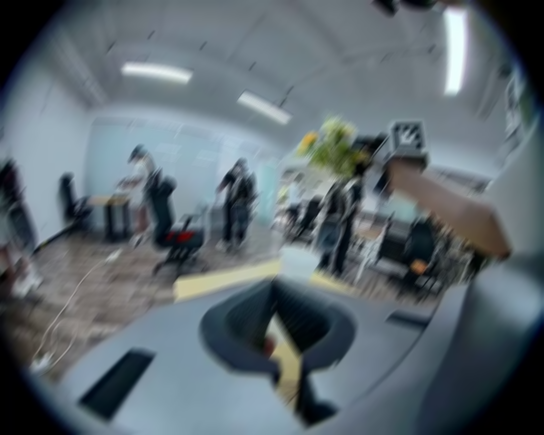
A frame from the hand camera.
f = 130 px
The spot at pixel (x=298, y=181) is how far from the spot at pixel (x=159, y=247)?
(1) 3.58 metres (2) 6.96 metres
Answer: 1
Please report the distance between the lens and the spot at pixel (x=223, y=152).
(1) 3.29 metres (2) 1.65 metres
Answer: 1
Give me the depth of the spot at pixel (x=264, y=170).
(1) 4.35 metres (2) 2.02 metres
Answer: 1
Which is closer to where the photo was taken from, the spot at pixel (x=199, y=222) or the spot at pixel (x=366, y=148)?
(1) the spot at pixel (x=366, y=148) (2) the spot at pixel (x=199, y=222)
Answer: 1
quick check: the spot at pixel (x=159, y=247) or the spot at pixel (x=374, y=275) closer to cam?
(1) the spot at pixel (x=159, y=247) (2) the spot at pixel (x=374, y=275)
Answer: 1
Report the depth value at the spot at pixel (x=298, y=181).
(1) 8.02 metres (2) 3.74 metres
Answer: 2
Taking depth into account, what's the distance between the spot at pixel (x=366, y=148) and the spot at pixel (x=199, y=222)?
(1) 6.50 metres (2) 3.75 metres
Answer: 2
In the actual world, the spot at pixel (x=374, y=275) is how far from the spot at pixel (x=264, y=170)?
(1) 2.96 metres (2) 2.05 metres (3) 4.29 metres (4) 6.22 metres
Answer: 3
